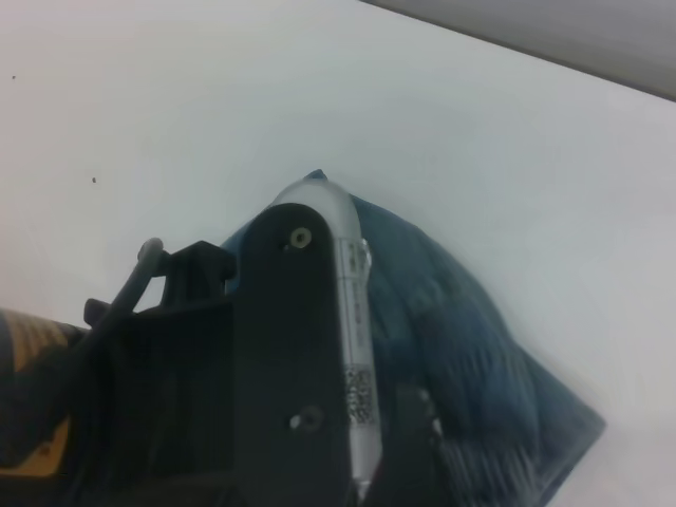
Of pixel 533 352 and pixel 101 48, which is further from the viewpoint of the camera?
pixel 101 48

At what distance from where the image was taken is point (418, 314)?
401 millimetres

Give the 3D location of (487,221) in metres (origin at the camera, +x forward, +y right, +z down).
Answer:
(0.435, 0.105, -0.026)

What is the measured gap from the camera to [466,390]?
380mm

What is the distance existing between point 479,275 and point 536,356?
0.205 feet

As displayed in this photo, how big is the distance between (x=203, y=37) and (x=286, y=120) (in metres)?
0.114

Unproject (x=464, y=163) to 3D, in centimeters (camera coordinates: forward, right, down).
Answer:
(45.3, 9.3, -6.8)

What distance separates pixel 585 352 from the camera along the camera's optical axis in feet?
1.302

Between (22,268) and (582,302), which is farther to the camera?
(22,268)

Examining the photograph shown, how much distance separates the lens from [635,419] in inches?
14.94

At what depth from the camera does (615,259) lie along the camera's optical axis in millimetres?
411

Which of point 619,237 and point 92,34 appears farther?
point 92,34

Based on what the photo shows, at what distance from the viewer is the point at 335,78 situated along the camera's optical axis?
19.64 inches

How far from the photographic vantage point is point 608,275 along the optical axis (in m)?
0.409

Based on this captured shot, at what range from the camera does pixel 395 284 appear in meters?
0.410

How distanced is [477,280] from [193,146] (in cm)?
24.3

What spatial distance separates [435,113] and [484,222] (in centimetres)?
9.3

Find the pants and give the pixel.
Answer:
(465, 359)
